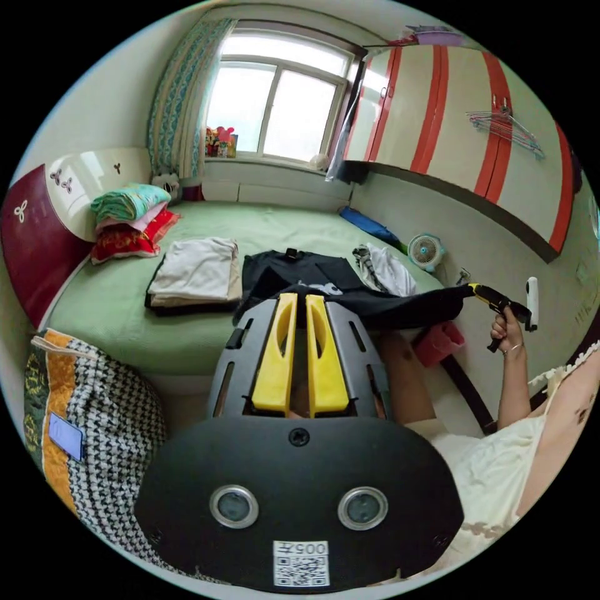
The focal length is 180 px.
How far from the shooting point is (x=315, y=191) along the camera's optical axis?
2006 mm

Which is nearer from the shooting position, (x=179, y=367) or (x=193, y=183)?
(x=179, y=367)

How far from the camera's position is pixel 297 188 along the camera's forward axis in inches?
75.17

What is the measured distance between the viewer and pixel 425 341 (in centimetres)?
114.2

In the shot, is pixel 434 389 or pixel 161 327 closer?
pixel 161 327

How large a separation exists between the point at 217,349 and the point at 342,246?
1086 mm

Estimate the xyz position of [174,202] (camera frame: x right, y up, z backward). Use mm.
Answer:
(-1293, 1043, -1314)

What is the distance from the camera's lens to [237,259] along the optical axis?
0.710 metres

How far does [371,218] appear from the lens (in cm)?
195.2

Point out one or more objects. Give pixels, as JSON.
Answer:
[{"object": "bed", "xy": [125, 312]}, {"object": "window", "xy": [275, 112]}, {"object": "wardrobe", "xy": [474, 137]}, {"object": "black t-shirt", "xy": [387, 306]}]

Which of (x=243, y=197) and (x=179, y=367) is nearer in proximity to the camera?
(x=179, y=367)

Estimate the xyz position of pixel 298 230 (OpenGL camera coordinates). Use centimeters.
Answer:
(-2.9, 58.0, -130.2)

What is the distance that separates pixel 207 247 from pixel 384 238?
1659 mm

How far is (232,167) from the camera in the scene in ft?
4.907

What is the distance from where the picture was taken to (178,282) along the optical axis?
508mm

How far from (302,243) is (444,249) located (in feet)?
3.971

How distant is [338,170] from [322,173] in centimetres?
29.3

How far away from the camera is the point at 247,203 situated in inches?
70.32
